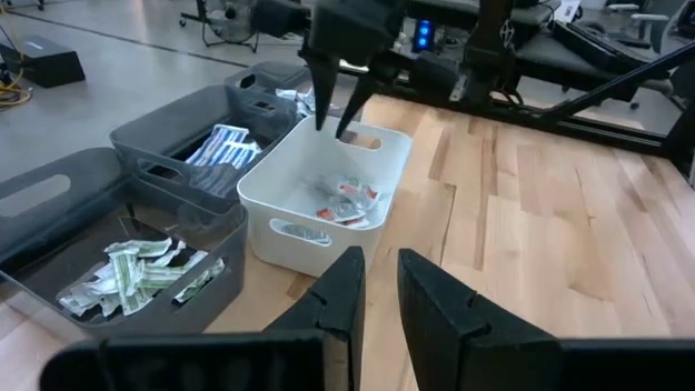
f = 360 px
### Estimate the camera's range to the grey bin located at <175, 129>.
~41 centimetres

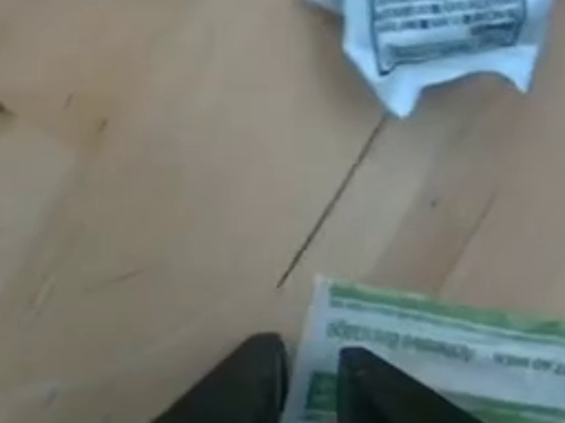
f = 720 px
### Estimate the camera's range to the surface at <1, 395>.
~9 centimetres

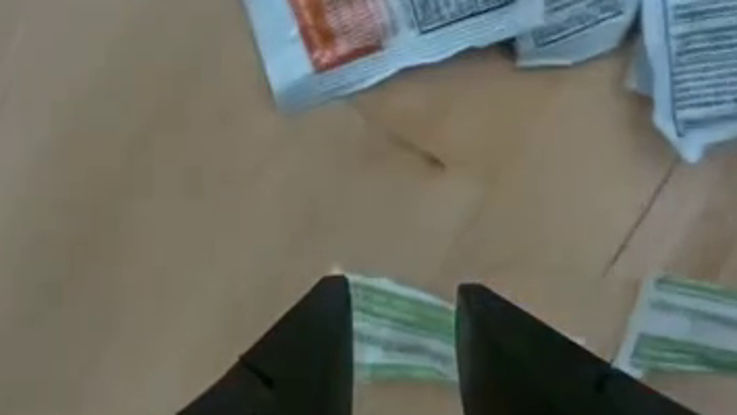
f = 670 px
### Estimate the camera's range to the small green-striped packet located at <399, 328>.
~15 centimetres

